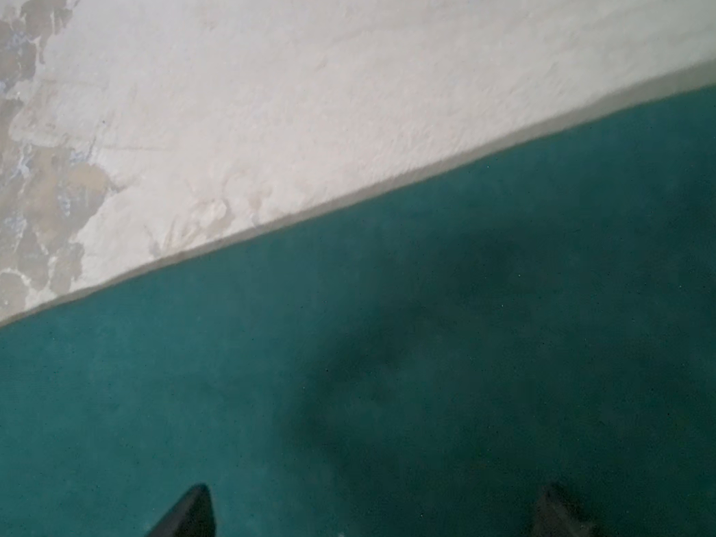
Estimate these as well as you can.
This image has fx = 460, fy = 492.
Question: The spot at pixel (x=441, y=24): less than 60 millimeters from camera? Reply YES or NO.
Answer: NO

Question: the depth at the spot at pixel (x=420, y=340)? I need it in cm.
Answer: 11.1 centimeters

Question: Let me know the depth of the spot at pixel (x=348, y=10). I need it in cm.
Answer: 13.7 centimeters

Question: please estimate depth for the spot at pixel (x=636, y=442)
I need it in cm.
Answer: 9.1 centimeters

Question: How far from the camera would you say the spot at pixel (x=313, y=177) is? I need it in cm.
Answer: 13.5 centimeters

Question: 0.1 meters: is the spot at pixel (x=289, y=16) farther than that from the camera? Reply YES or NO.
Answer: YES

